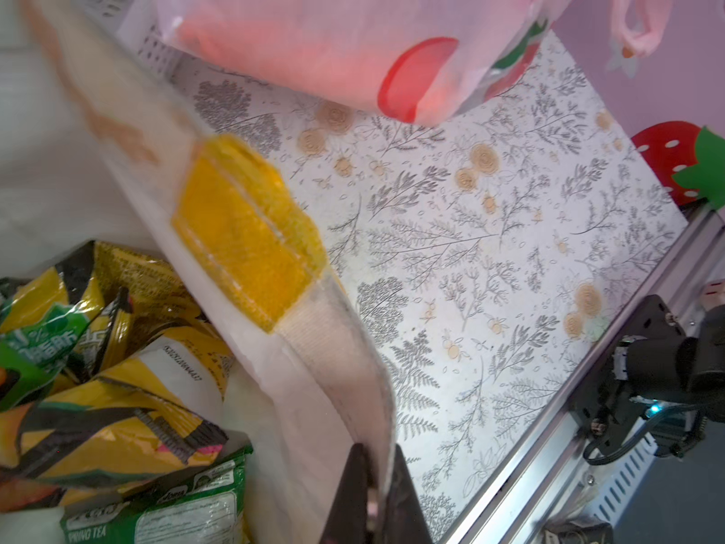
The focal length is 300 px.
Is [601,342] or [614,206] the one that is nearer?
[601,342]

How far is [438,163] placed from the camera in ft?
1.15

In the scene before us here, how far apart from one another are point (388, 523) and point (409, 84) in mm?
166

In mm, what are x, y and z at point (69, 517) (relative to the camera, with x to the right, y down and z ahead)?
(-150, 117, 157)

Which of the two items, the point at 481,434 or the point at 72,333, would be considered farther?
the point at 481,434

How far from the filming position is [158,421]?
0.15m

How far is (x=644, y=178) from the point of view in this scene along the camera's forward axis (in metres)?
0.43

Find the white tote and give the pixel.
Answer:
(331, 358)

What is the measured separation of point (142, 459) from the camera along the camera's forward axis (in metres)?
0.14

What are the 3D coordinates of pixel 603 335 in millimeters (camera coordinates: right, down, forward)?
(292, 73, 350)

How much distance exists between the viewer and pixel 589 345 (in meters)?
0.34

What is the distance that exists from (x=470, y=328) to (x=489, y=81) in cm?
22.0

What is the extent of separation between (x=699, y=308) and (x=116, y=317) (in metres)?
0.65

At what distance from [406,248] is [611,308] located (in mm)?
277

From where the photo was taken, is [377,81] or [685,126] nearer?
[377,81]

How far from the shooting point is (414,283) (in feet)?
1.02

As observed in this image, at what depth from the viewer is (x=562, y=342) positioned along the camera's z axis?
335 millimetres

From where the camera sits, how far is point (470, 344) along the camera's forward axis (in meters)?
0.31
